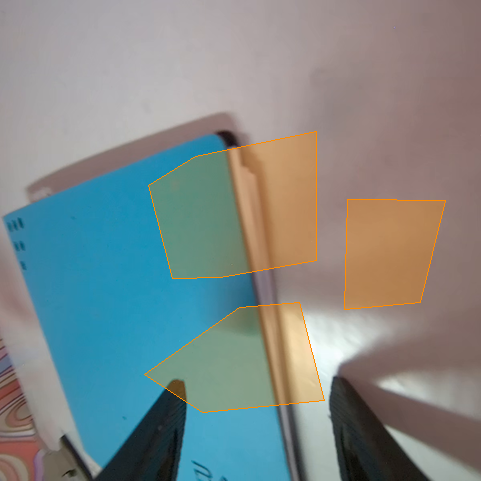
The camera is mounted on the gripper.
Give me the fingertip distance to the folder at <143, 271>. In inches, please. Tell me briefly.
2.9 inches in a straight line.
